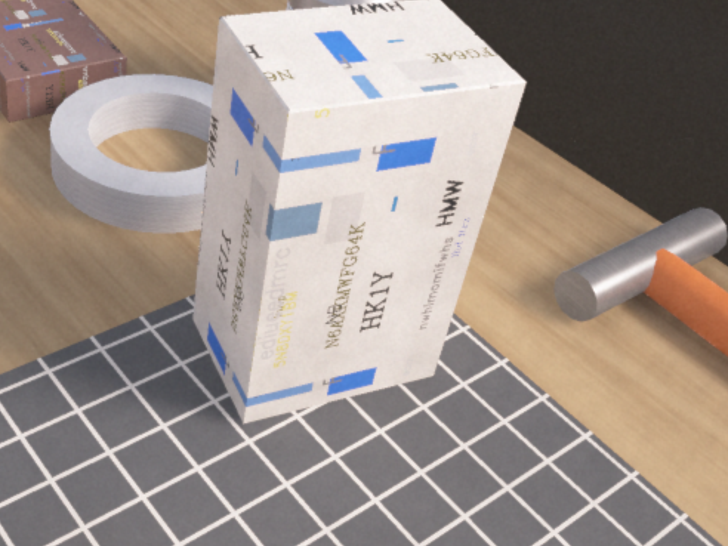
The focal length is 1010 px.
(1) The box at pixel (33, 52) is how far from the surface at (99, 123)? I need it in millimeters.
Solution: about 64 mm
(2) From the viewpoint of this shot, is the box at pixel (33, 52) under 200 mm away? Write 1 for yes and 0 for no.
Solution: 0
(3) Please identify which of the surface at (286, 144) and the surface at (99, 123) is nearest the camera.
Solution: the surface at (286, 144)
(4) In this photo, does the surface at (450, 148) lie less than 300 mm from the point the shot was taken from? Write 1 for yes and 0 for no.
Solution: 0
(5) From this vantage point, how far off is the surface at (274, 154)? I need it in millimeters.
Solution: about 344 mm
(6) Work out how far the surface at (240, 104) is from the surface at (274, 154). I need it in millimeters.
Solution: about 32 mm
